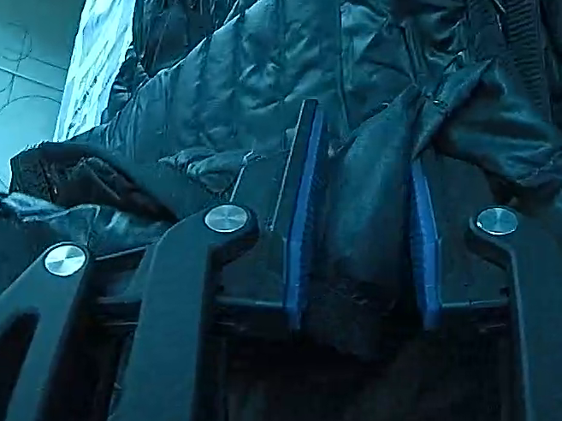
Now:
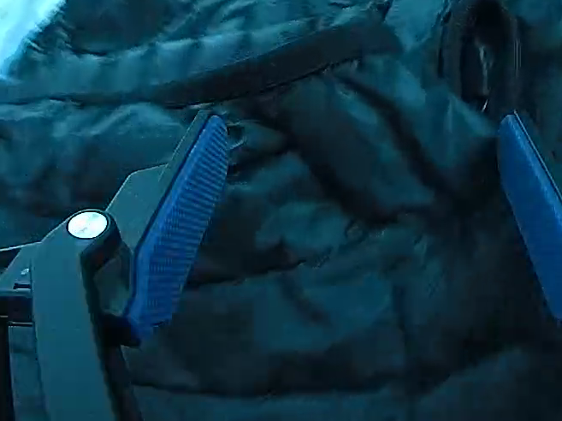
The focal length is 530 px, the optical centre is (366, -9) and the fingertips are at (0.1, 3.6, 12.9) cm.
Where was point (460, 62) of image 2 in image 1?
out of view
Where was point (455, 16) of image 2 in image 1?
out of view
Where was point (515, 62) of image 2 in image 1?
out of view
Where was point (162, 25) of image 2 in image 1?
[217, 20]
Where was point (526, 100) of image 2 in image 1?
out of view
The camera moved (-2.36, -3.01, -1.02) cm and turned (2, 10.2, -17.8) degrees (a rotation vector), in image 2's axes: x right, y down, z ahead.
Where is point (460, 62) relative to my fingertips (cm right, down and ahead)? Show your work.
Same point in image 1: out of view, so can't triangulate
Depth by eye ≈ 15.5 cm
Right of the camera = (x − centre x) × depth / focal length = (460 − 366) × 15.5 / 530 = 2.7 cm
Down from the camera = (y − centre y) × depth / focal length = (62 − (-9)) × 15.5 / 530 = 2.1 cm
From the fingertips = (right, down, depth) − fingertips = (2.7, 2.1, 15.5) − (0.1, 3.6, 12.9) = (2.6, -1.5, 2.6) cm
Would the fingertips close on that exact spot? no
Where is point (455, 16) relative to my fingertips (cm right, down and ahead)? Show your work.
Same point in image 1: out of view, so can't triangulate
Depth by eye ≈ 15.6 cm
Right of the camera = (x − centre x) × depth / focal length = (455 − 366) × 15.6 / 530 = 2.6 cm
Down from the camera = (y − centre y) × depth / focal length = (16 − (-9)) × 15.6 / 530 = 0.7 cm
From the fingertips = (right, down, depth) − fingertips = (2.6, 0.7, 15.6) − (0.1, 3.6, 12.9) = (2.5, -2.9, 2.7) cm
Would the fingertips close on that exact spot? no
